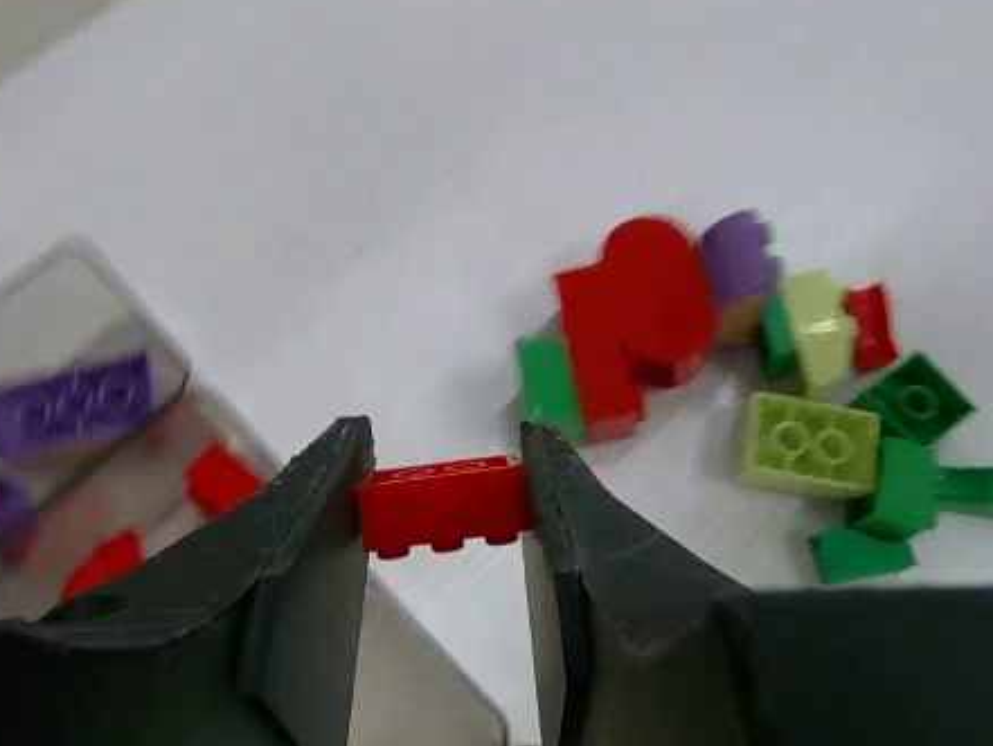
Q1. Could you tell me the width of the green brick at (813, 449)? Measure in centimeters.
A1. 4.9 cm

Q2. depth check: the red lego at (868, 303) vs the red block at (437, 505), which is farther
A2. the red lego

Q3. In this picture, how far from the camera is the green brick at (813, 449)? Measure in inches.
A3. 13.1 in

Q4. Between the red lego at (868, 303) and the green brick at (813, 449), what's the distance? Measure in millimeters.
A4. 75 mm

